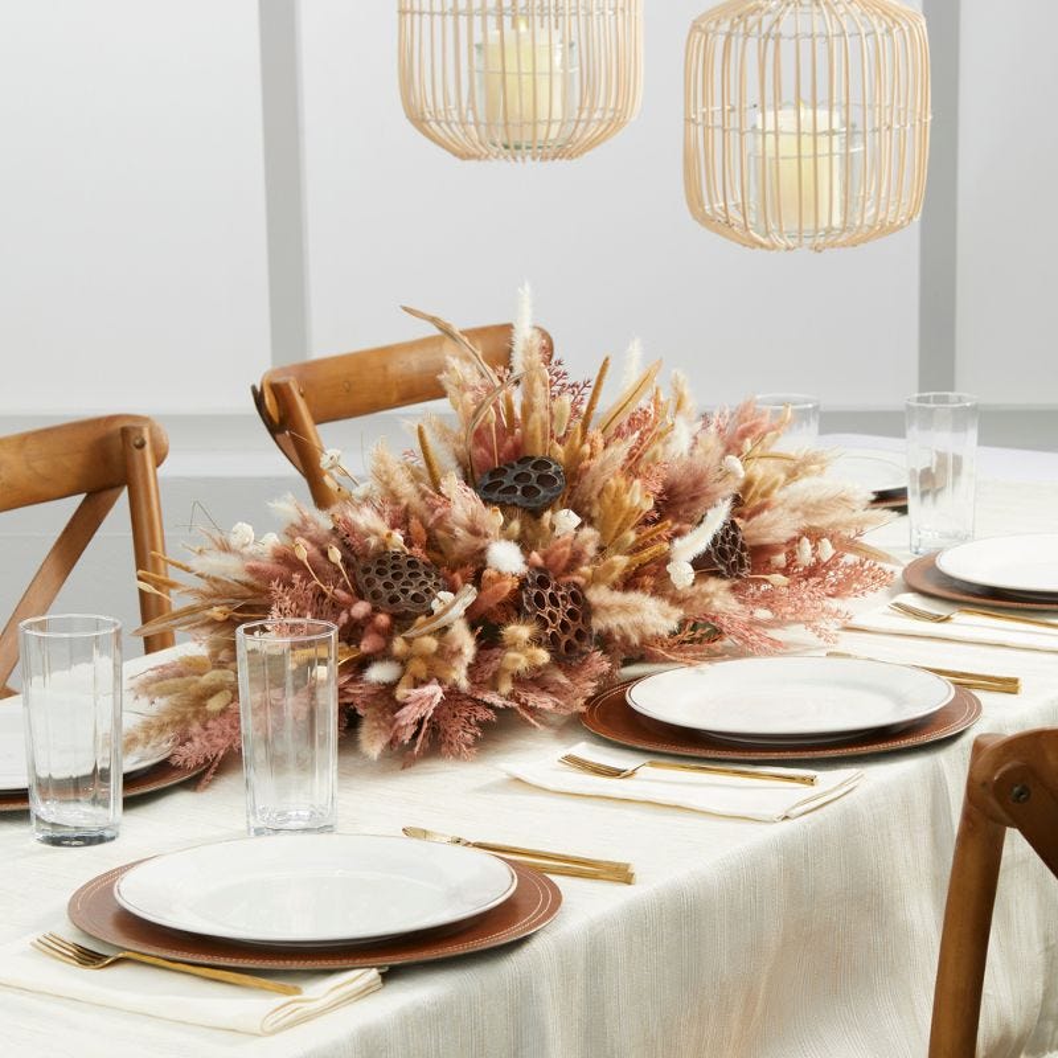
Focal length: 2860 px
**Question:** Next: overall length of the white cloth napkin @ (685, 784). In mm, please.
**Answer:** 260 mm

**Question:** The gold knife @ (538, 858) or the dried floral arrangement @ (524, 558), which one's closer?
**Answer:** the gold knife

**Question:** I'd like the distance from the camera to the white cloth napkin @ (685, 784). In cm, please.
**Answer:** 215.5 cm

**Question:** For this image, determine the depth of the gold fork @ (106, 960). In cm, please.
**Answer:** 181.4 cm

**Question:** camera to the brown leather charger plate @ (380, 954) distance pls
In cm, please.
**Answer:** 180.1 cm

